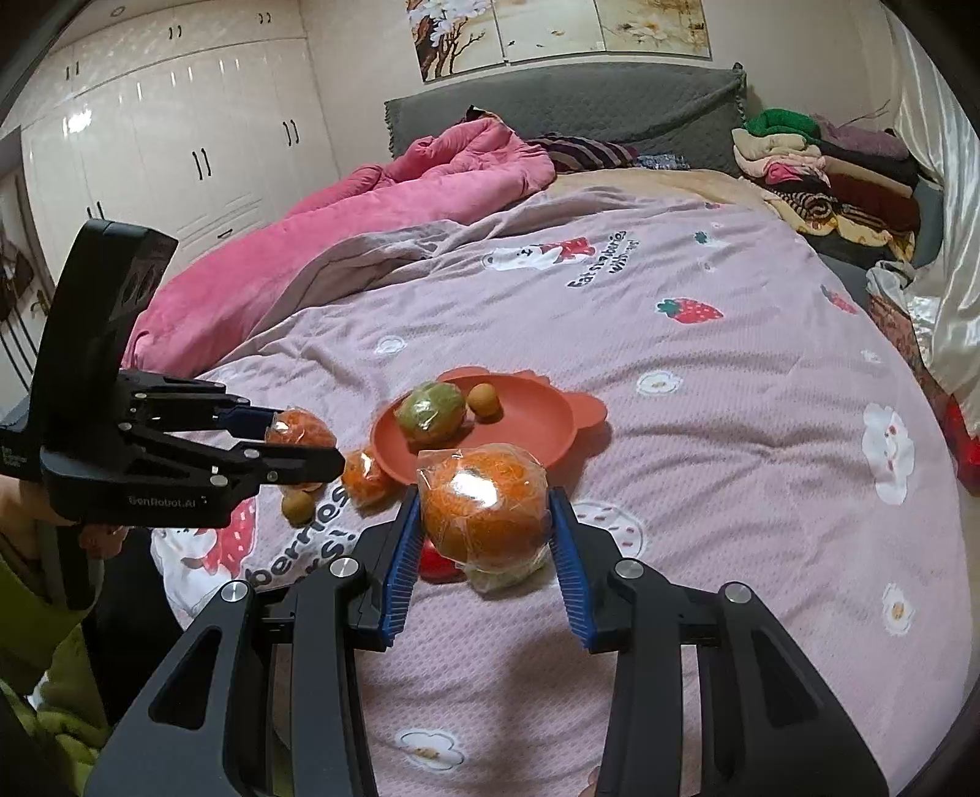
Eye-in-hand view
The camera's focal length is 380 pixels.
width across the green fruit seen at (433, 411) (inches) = 2
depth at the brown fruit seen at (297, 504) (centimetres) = 25
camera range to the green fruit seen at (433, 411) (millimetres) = 269
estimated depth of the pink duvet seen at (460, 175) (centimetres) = 79
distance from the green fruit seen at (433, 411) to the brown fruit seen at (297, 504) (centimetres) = 13
